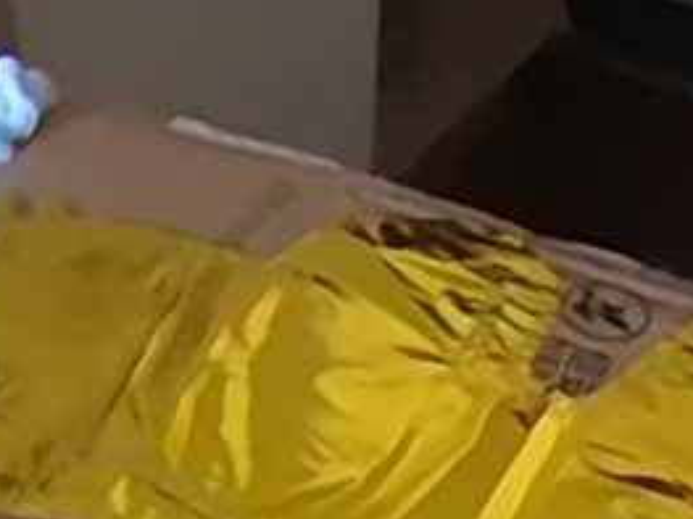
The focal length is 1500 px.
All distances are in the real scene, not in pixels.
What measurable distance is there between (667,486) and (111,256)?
0.24m

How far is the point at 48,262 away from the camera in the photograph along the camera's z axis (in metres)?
0.63

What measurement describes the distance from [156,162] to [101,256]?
0.313 ft

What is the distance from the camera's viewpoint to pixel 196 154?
714 mm

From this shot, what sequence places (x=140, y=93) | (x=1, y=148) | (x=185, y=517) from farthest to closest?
1. (x=140, y=93)
2. (x=1, y=148)
3. (x=185, y=517)

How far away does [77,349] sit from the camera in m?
0.58

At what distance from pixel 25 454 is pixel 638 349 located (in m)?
0.25

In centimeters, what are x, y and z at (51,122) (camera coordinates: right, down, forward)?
(-14.0, -6.5, 72.2)

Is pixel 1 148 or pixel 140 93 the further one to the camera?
pixel 140 93

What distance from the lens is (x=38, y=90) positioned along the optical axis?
28.40 inches

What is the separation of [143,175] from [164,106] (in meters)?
0.67

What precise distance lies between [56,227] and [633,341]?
0.826 feet

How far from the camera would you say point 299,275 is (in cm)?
61.9

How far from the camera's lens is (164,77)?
135.3 cm

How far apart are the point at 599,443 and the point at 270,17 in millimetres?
881

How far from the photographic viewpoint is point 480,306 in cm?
62.5

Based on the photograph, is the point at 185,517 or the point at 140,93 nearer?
the point at 185,517

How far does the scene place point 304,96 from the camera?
4.735 ft

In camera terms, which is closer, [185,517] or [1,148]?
[185,517]

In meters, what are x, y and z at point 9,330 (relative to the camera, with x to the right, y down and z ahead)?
(-0.134, 0.028, 0.598)

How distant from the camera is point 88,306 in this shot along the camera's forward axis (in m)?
0.60

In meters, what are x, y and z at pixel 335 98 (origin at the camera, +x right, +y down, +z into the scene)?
(-0.010, -0.155, 1.460)

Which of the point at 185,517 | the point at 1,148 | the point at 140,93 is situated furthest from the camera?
the point at 140,93
